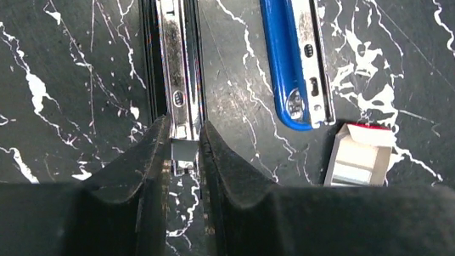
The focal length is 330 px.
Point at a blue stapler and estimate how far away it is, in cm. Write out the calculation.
Position in the image: (284, 5)
Edge pixels: (261, 6), (313, 0)
Apparent size = √((313 - 261)² + (6 - 0)²) = 52 px
Physical size ≈ 3.4 cm
Depth = focal length × physical size / apparent size = 330 × 3.4 / 52 = 21.6 cm
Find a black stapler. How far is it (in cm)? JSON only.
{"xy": [179, 31], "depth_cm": 19.6}
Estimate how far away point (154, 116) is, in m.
0.236
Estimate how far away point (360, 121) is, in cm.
24.7
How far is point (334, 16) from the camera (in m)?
0.229
